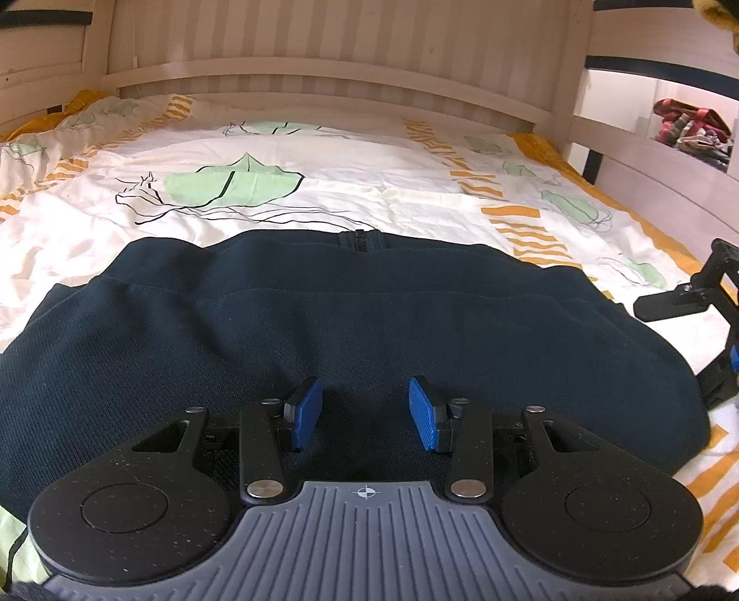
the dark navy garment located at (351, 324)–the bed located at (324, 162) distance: 20.4 inches
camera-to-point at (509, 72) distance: 41.3 inches
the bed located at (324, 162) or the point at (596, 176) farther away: the point at (596, 176)
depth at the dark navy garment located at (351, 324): 7.1 inches
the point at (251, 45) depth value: 37.6 inches
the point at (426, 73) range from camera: 42.0 inches
